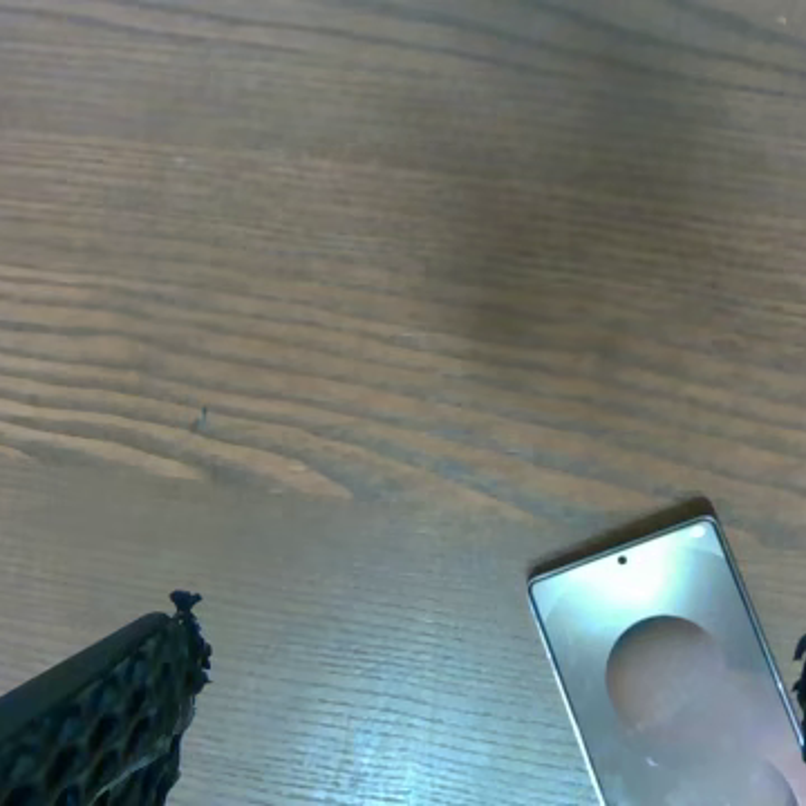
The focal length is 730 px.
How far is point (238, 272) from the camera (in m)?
0.308
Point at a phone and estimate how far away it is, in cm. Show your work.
Position in the image: (663, 663)
Edges: (573, 725), (771, 654)
Apparent size = √((771 - 573)² + (725 - 654)²) = 210 px
Real size ≈ 7.8 cm
Distance = focal length · real size / apparent size = 730 · 7.8 / 210 = 27.1 cm
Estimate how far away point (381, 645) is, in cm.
28.4
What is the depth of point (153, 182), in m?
0.315
